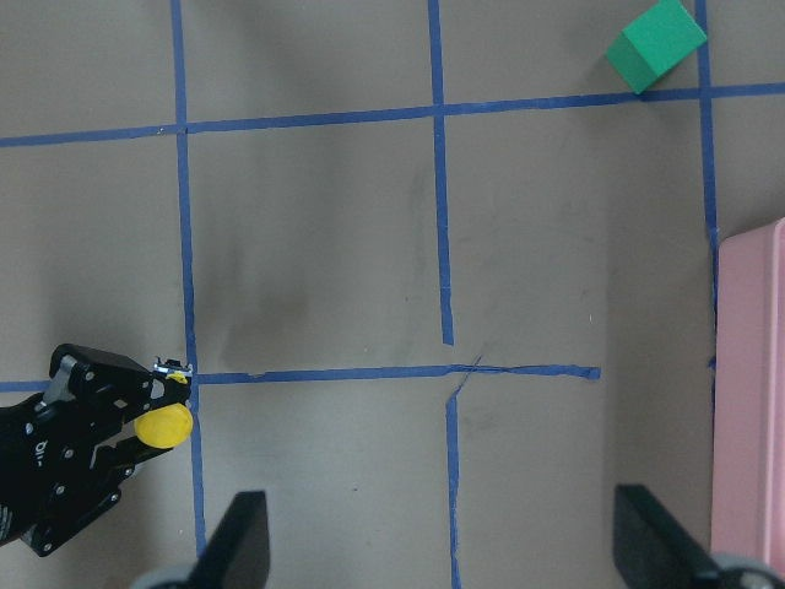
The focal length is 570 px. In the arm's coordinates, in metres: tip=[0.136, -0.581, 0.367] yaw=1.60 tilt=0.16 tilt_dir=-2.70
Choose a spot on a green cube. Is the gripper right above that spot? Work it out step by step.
Green cube: at (664, 36)
Going straight down, the gripper lands at: (438, 375)
Gap right in the image: about 0.187 m
Gap up in the image: about 0.272 m
Image right, in the arm's axes = (cos(yaw), sin(yaw)) = (cos(1.60), sin(1.60)) = (-0.029, 1.000)
Image up, in the arm's axes = (-sin(yaw), cos(yaw)) = (-1.000, -0.029)
Move = gap right * image right + gap up * image up = 0.187 * (-0.029, 1.000) + 0.272 * (-1.000, -0.029) = (-0.277, 0.179) m
Goal = tip + move = (0.136, -0.581) + (-0.277, 0.179) = (-0.141, -0.402) m
Length of the move = sqrt((-0.277)^2 + 0.179^2) = 0.330 m
Lined up (within 0.02 m)? 0.330 >= 0.02, so no
